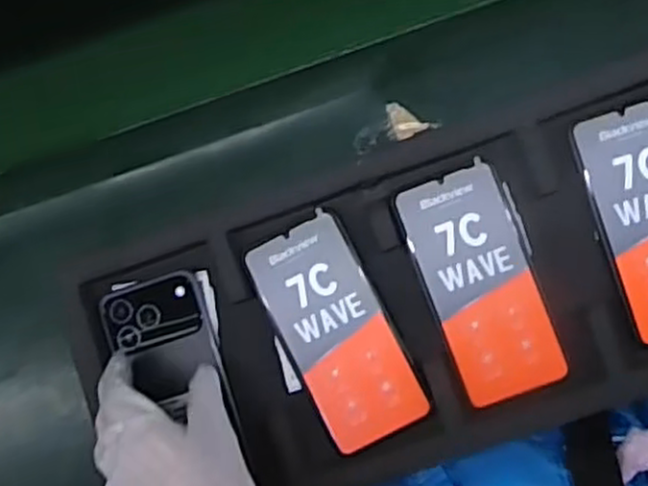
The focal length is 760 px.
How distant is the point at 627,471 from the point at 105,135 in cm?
59.2

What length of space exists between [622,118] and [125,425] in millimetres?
385

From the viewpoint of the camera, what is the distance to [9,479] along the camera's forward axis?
771 mm

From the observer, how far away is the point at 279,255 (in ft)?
1.805

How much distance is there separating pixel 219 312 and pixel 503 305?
205mm

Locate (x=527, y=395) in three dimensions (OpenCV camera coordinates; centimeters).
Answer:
(14.3, 10.7, 52.9)

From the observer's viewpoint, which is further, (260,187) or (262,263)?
(260,187)

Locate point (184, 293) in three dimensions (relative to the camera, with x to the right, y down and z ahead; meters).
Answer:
(-0.101, 0.037, 0.560)

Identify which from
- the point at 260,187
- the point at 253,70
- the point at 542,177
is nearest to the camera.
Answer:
the point at 542,177

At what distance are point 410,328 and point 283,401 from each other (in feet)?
0.345

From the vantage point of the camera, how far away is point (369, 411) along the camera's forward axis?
21.11 inches

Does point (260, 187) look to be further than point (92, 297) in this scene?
Yes

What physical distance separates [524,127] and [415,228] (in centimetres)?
10.4

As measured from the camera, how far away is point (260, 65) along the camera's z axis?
2.899 feet

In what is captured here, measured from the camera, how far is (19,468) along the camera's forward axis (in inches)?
30.23

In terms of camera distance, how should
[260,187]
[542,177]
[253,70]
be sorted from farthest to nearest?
1. [253,70]
2. [260,187]
3. [542,177]

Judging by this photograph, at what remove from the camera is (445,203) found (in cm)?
53.4

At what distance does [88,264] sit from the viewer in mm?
741

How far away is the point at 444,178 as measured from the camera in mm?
540

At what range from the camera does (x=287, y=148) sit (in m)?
0.751

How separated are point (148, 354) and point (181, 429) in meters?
0.116

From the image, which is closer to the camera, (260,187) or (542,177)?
(542,177)

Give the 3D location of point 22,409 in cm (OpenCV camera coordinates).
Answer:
(-29.0, 16.0, 75.1)
